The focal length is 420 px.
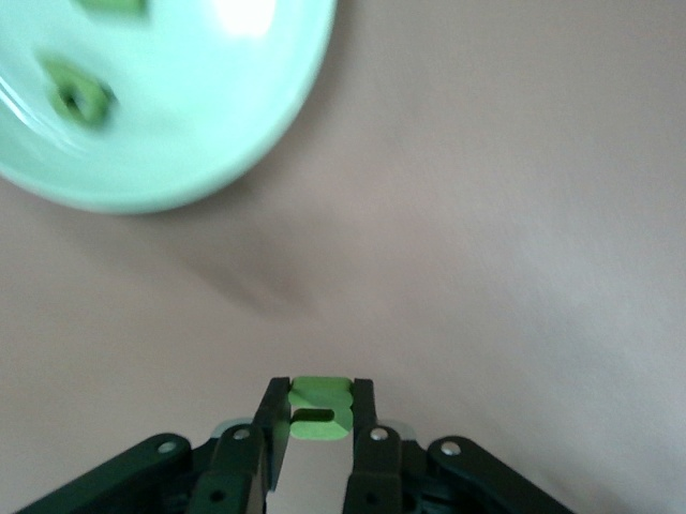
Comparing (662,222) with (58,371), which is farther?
(58,371)

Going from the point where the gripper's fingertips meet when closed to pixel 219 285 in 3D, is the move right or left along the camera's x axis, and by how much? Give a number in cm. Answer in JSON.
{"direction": "left", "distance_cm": 5.8}

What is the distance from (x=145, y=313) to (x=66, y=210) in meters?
0.067

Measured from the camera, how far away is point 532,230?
8.21 inches

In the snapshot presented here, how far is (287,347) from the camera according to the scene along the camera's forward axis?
0.764ft

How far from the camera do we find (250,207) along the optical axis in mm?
212

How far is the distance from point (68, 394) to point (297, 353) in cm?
14.5

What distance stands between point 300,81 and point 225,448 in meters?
0.135

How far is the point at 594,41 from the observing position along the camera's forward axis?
7.24 inches

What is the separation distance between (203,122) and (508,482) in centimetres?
18.5

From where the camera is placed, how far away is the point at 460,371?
23.2cm

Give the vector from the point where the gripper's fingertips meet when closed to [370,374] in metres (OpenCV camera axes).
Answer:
(0.024, 0.002, 0.071)

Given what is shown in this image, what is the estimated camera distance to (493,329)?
22.4cm

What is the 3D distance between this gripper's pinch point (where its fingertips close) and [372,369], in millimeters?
75

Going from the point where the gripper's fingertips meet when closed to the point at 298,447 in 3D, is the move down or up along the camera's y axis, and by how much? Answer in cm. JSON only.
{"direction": "down", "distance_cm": 5.1}

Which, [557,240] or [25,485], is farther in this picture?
[25,485]

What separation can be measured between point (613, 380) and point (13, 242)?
33.8 centimetres

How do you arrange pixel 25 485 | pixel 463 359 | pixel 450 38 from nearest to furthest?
1. pixel 450 38
2. pixel 463 359
3. pixel 25 485

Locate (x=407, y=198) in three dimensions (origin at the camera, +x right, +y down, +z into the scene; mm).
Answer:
(31, -31, 207)

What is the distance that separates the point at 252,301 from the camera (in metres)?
0.226

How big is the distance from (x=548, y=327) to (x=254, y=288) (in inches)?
6.27

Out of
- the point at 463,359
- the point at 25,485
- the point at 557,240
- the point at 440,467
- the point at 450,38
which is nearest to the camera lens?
the point at 440,467

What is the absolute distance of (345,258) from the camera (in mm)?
217

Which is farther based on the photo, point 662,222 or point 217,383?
point 217,383

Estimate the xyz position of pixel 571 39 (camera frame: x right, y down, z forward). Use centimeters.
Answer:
(10.1, -10.0, 18.4)

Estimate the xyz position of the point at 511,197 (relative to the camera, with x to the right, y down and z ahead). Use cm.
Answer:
(8.2, -3.2, 20.4)

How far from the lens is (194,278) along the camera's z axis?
0.224m
